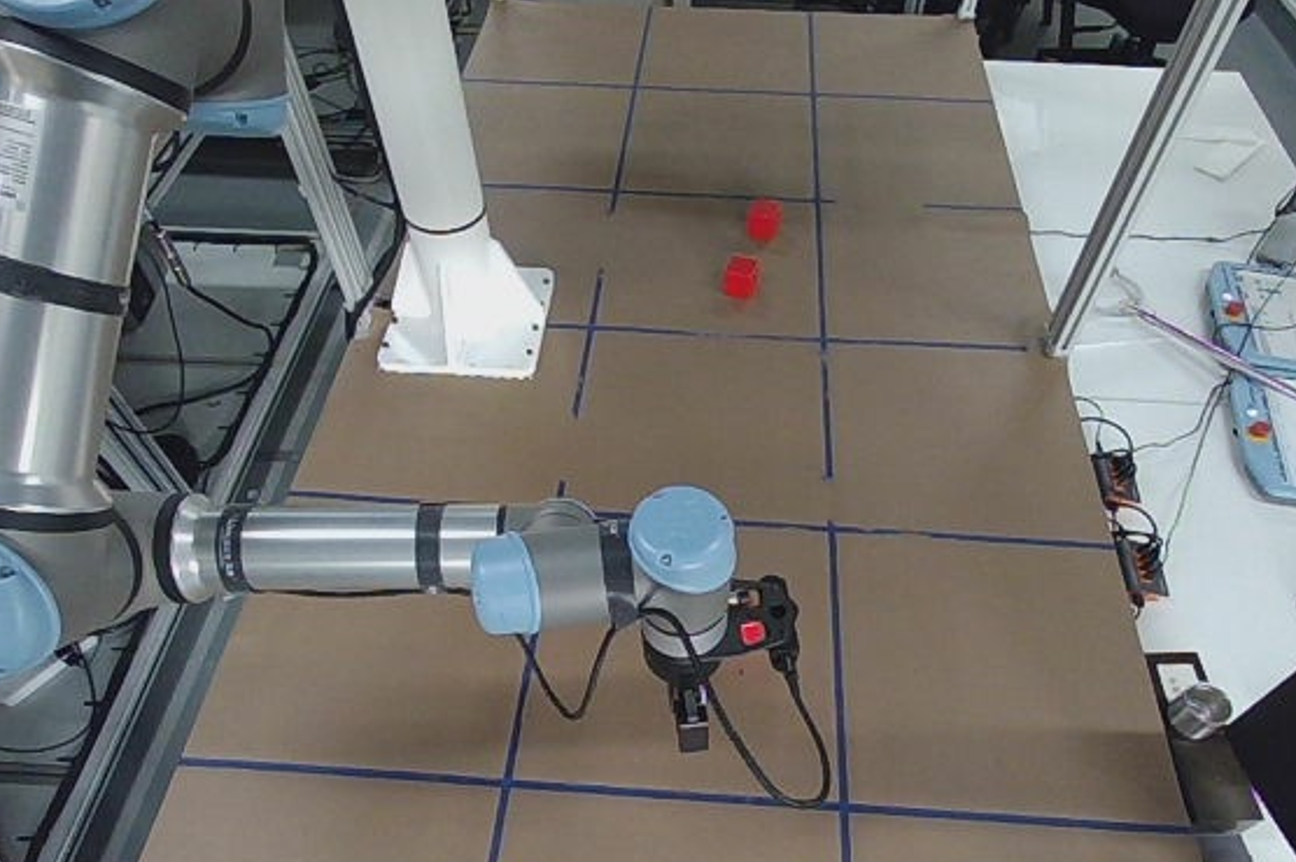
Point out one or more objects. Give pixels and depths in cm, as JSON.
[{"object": "aluminium frame post", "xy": [1201, 38], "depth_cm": 102.3}, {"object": "long reacher grabber tool", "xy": [1185, 334], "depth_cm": 162.0}, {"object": "metal cup", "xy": [1196, 711], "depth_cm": 108.6}]
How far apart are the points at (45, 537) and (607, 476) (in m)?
0.796
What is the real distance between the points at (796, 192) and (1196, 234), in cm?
86.5
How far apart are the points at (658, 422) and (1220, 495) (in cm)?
92.7
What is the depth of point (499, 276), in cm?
139.3
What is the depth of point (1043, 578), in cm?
119.2
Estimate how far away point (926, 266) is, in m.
1.584
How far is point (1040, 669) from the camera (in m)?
1.112
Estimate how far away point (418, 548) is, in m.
0.731
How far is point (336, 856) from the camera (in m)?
0.978
